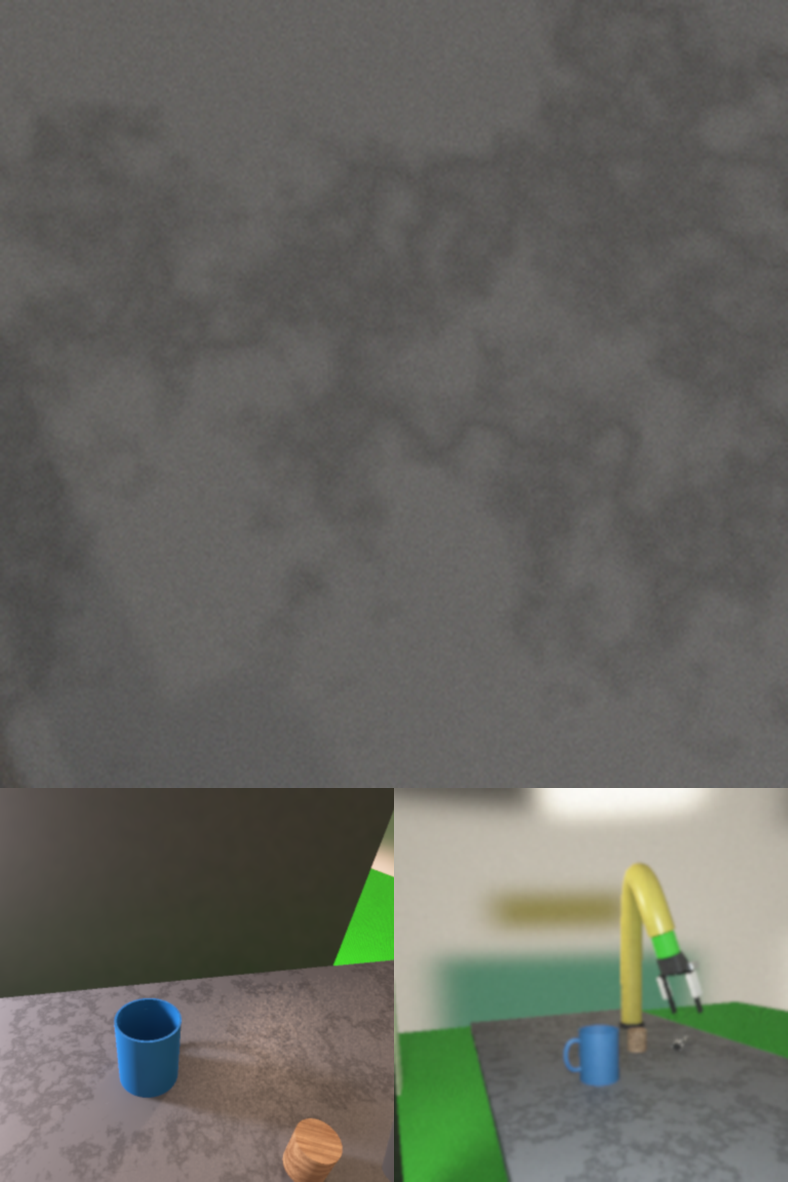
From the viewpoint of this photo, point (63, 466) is 215 mm away.
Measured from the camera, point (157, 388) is 219 mm away.
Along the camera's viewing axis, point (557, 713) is 223 mm out.
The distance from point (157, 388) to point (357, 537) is 34 mm.
